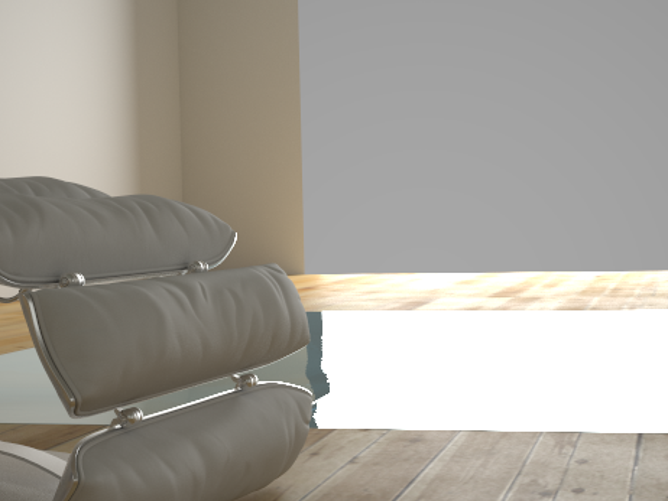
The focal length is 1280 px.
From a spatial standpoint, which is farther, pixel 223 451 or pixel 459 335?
pixel 459 335

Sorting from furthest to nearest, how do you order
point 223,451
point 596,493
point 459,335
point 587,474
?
point 459,335 → point 587,474 → point 596,493 → point 223,451

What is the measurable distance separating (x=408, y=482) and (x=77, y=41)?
5043 millimetres

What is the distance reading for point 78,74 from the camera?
6.41 metres

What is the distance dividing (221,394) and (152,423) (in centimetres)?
18

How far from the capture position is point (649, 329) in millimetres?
3703

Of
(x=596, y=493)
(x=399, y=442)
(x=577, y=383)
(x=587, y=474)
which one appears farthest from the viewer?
(x=577, y=383)

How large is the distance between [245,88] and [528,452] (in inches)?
228

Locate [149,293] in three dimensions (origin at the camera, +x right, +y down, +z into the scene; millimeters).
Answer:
(-194, 46, 1372)

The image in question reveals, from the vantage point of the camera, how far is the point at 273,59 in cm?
747

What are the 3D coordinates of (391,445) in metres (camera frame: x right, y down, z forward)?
(0.09, 0.31, 2.01)

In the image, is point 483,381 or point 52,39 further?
point 52,39

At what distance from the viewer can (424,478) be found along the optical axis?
175 centimetres

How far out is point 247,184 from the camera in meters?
7.54

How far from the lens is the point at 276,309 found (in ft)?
5.29

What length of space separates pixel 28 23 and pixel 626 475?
4.77 m

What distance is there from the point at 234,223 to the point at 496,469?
230 inches

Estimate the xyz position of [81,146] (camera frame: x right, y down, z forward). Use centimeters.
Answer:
(-124, -51, 643)

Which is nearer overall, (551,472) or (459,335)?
(551,472)

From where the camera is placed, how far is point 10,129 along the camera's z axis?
578cm

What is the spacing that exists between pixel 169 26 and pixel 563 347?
4729 millimetres

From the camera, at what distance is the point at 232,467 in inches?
59.2

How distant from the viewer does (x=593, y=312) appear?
4.35m
